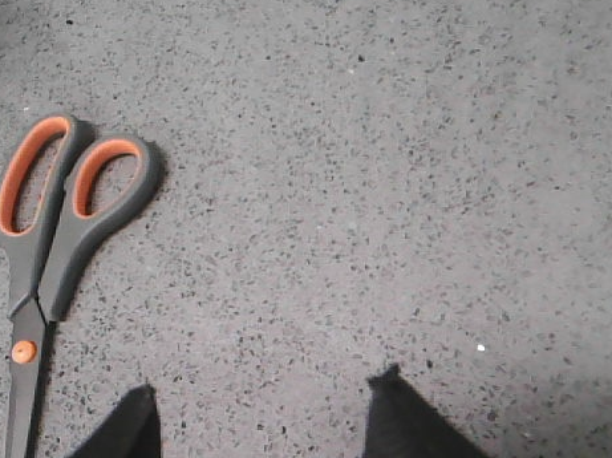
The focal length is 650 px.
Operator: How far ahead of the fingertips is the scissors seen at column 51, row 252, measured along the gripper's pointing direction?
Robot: Approximately 17.5 centimeters.
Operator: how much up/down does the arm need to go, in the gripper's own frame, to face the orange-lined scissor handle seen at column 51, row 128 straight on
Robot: A correction of 1.5 centimeters up.
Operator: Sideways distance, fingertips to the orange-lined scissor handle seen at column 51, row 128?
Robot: Should be 10.4 centimeters to the left.
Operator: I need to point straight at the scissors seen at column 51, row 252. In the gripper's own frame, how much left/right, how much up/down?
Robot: Shift 9.4 centimeters to the left and 3.1 centimeters down.
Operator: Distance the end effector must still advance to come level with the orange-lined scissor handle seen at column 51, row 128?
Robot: 22.8 centimeters ahead.
